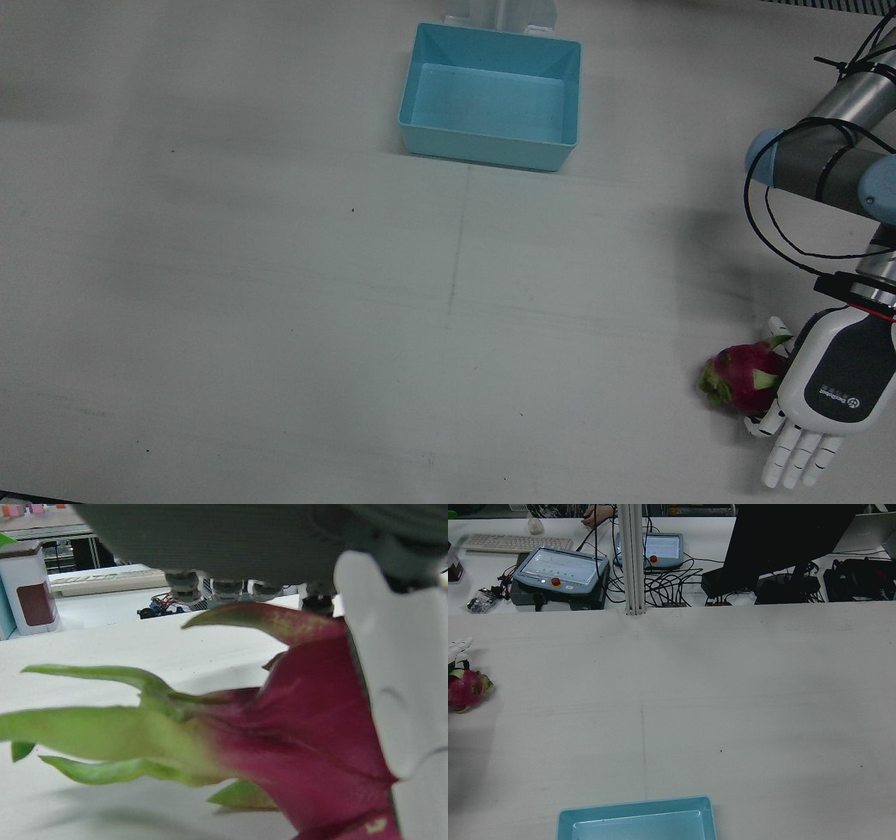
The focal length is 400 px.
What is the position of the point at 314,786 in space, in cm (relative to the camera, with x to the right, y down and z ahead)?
(2.6, 3.3, 11.5)

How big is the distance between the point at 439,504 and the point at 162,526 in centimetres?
5.0

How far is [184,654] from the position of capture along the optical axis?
0.361 m

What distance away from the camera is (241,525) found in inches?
3.12

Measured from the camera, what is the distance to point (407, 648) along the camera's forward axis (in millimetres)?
69

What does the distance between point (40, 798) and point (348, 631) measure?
0.195 m

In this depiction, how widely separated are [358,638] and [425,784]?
0.029 meters

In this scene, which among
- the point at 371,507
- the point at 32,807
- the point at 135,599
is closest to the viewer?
the point at 371,507

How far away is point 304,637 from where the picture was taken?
11.7 cm

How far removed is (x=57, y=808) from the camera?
0.205 m

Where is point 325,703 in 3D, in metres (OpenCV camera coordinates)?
(0.028, 0.009, 0.111)

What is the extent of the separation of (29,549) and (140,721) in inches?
23.93

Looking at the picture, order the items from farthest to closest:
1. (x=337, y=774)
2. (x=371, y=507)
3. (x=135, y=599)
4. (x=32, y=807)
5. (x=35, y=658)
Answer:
(x=135, y=599) → (x=35, y=658) → (x=32, y=807) → (x=337, y=774) → (x=371, y=507)

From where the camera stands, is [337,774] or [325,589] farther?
[325,589]

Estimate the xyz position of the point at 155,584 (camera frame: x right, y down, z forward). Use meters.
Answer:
(-0.148, -0.189, 0.865)

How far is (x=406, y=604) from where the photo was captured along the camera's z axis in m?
0.069

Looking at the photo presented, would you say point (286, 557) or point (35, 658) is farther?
point (35, 658)

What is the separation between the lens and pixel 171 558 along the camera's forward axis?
0.089 meters

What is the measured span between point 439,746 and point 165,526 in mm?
66

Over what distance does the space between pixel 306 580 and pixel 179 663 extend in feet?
0.848

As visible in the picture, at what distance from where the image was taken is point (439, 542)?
0.223ft

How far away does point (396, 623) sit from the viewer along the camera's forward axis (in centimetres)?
7.0

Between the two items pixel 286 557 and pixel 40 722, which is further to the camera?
pixel 40 722
